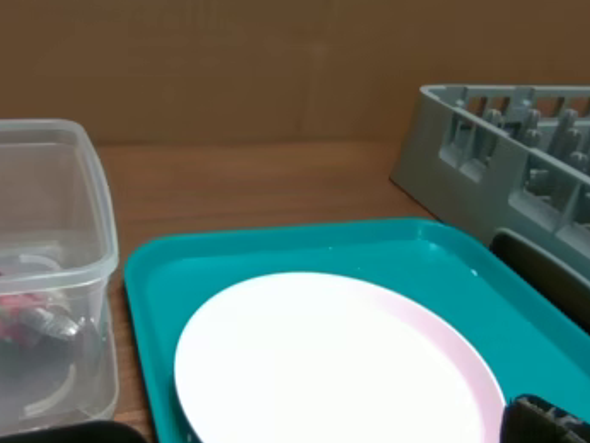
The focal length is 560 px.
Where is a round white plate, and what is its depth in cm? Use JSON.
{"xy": [341, 396], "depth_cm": 32.0}
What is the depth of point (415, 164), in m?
0.578
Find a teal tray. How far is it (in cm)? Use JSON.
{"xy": [416, 256], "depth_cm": 47.2}
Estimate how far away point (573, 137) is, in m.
0.638
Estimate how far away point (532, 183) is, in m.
0.454
